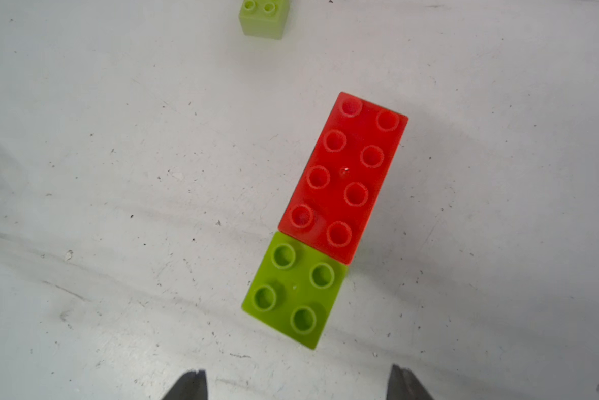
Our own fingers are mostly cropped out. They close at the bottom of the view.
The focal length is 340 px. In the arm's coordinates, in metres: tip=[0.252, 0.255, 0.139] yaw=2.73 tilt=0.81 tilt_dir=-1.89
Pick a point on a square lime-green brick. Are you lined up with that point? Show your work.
Square lime-green brick: at (297, 292)
Spot straight below the gripper: (315, 355)
Error right in the image ≈ -0.003 m
Error up in the image ≈ 0.026 m
Image right, in the arm's axes = (cos(yaw), sin(yaw)) = (cos(2.73), sin(2.73)) = (-0.916, 0.400)
Image up, in the arm's axes = (-sin(yaw), cos(yaw)) = (-0.400, -0.916)
Move = error right · image right + error up · image up = -0.003 · (-0.916, 0.400) + 0.026 · (-0.400, -0.916) = (-0.008, -0.025) m
Target = tip + move = (0.252, 0.255) + (-0.008, -0.025) = (0.244, 0.230) m
Length of the move = √((-0.008)² + (-0.025)²) = 0.026 m
Lined up (within 0.02 m)? 0.026 ≥ 0.02, so no
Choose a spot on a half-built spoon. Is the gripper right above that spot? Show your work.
Half-built spoon: at (341, 177)
Spot straight below the gripper: (315, 355)
Error right in the image ≈ 0.015 m
Error up in the image ≈ 0.069 m
Image right, in the arm's axes = (cos(yaw), sin(yaw)) = (cos(2.73), sin(2.73)) = (-0.916, 0.400)
Image up, in the arm's axes = (-sin(yaw), cos(yaw)) = (-0.400, -0.916)
Move = error right · image right + error up · image up = 0.015 · (-0.916, 0.400) + 0.069 · (-0.400, -0.916) = (-0.041, -0.057) m
Target = tip + move = (0.252, 0.255) + (-0.041, -0.057) = (0.211, 0.198) m
Length of the move = √((-0.041)² + (-0.057)²) = 0.070 m
Lined up (within 0.02 m)? 0.070 ≥ 0.02, so no
